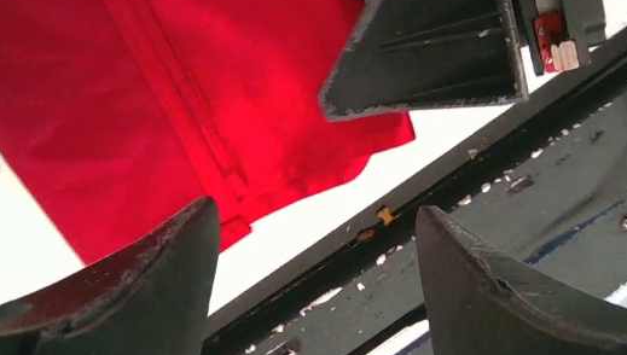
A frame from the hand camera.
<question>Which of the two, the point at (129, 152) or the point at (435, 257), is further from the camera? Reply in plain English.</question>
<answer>Looking at the point at (129, 152) and the point at (435, 257), the one further back is the point at (129, 152).</answer>
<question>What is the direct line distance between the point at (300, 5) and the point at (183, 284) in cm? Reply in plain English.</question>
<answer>The point at (300, 5) and the point at (183, 284) are 14.3 cm apart.</answer>
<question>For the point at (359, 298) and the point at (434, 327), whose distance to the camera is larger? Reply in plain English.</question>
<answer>Depth comparison of the point at (359, 298) and the point at (434, 327): the farther is the point at (359, 298).</answer>
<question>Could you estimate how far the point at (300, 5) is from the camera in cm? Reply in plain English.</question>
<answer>The point at (300, 5) lies at roughly 21.8 cm from the camera.</answer>
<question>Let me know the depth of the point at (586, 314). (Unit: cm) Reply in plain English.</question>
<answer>In camera coordinates, the point at (586, 314) has a depth of 7.3 cm.</answer>
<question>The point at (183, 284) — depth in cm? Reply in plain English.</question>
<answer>From the lens, the point at (183, 284) is about 11.6 cm away.</answer>
